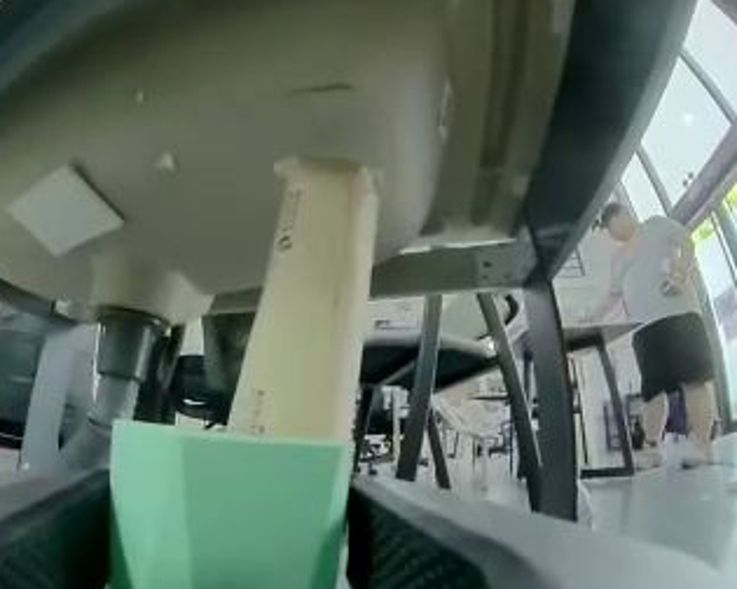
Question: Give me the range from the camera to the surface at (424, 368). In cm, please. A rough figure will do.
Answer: Looks like 69 cm.

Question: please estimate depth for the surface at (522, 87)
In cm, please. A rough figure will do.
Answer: Maybe 24 cm.

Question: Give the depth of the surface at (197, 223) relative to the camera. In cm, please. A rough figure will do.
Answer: Approximately 20 cm.

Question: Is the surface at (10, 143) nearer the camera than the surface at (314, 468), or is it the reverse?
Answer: The surface at (314, 468) is in front.

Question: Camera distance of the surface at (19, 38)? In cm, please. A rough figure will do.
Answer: It's roughly 8 cm from the lens.

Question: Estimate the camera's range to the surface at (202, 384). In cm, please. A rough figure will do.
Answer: 93 cm.

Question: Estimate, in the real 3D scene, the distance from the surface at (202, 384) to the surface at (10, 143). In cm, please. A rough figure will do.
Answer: approx 92 cm

